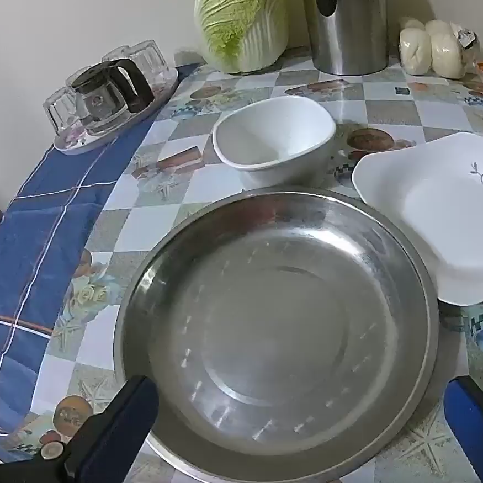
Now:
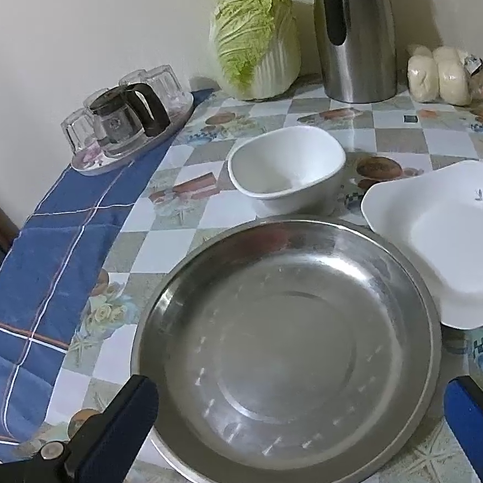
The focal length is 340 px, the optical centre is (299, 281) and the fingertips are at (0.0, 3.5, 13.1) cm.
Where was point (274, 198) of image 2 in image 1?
[260, 170]
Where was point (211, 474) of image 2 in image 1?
[200, 463]
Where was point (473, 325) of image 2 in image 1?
[471, 301]
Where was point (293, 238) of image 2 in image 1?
[281, 211]
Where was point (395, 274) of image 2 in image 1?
[389, 248]
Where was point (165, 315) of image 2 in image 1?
[149, 294]
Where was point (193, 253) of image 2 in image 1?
[177, 228]
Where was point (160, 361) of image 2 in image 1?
[145, 344]
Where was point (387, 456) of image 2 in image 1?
[384, 440]
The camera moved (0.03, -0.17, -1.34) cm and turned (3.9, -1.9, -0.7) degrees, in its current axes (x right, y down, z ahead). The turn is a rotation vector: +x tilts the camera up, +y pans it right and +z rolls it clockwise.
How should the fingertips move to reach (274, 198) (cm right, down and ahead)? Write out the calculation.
In image 1: (260, 170)
Lens distortion: small
Corrected for the turn = (260, 170) rotated by (-3.9, 1.9, 0.7) degrees = (273, 195)
Parallax in y = 195 - 198 = -3 px, too small to triangulate
Estimated depth ≈ 28.2 cm
Right of the camera = (x - centre x) · depth / focal length = (274 - 299) · 28.2 / 340 = -2.1 cm
Down from the camera = (y - centre y) · depth / focal length = (198 - 281) · 28.2 / 340 = -6.9 cm
From the fingertips = (right, down, depth) - fingertips = (-2.1, -6.9, 28.2) - (0.0, 3.5, 13.1) = (-2.1, -10.4, 15.1) cm
Between the fingers? no
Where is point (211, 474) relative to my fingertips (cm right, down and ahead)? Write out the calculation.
In image 1: (200, 463)
Lens distortion: too large to triangulate
Estimated depth ≈ 18.9 cm
Right of the camera ≈ -5.7 cm
Down from the camera ≈ 12.6 cm
From the fingertips = (right, down, depth) - fingertips = (-5.7, 12.6, 18.9) - (0.0, 3.5, 13.1) = (-5.7, 9.1, 5.8) cm
Between the fingers? no
